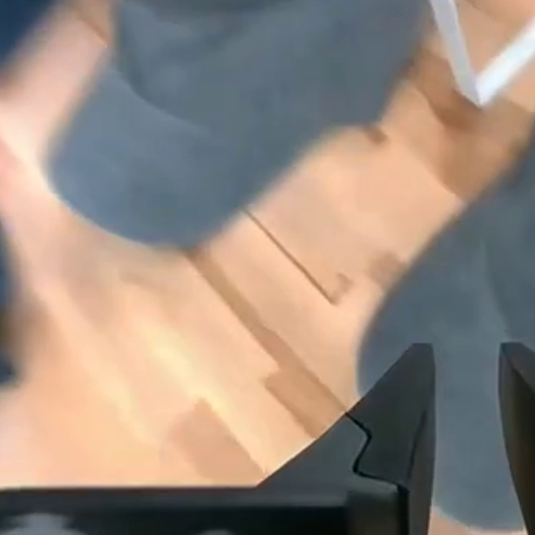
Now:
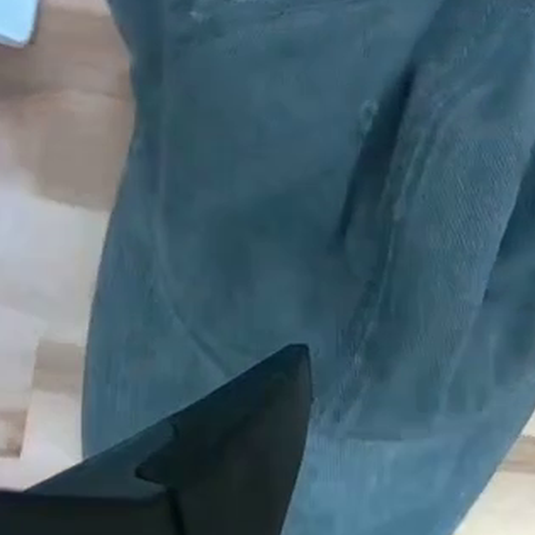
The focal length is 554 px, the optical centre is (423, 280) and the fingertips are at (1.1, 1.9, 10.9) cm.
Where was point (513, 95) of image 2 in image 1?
out of view
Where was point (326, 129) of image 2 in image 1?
out of view
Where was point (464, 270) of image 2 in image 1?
out of view
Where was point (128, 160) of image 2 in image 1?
[495, 180]
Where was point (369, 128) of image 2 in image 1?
out of view
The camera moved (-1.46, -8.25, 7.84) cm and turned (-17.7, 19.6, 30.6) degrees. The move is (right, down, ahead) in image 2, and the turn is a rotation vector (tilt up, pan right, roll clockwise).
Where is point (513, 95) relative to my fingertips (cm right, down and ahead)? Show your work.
Same point in image 1: out of view, so can't triangulate
Depth ≈ 13.8 cm
Right of the camera = (x - centre x) · depth / focal length = (513 - 423) · 13.8 / 554 = 2.2 cm
Down from the camera = (y - centre y) · depth / focal length = (95 - 280) · 13.8 / 554 = -4.6 cm
Offset = (right, down, depth) - fingertips = (2.2, -4.6, 13.8) - (1.1, 1.9, 10.9) = (1.1, -6.5, 2.9) cm
Is that point where the fingertips would close? no
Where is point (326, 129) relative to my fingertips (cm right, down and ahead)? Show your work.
Same point in image 1: out of view, so can't triangulate
Depth ≈ 15.7 cm
Right of the camera = (x - centre x) · depth / focal length = (326 - 423) · 15.7 / 554 = -2.7 cm
Down from the camera = (y - centre y) · depth / focal length = (129 - 280) · 15.7 / 554 = -4.3 cm
Offset = (right, down, depth) - fingertips = (-2.7, -4.3, 15.7) - (1.1, 1.9, 10.9) = (-3.8, -6.2, 4.8) cm
Is that point where the fingertips would close? no
